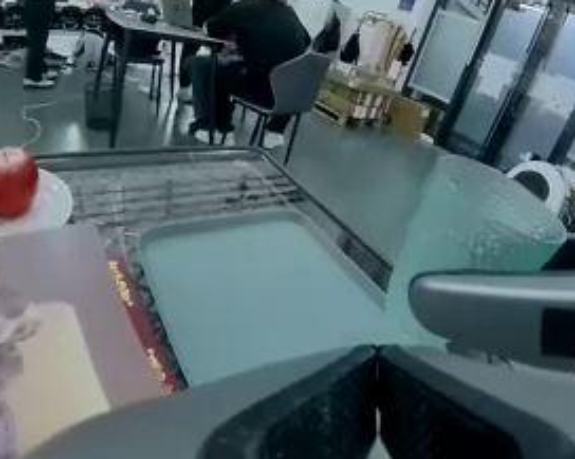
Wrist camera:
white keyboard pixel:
not in the image
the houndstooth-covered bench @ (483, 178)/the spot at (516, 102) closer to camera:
not in this picture
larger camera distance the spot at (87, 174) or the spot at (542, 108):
the spot at (542, 108)
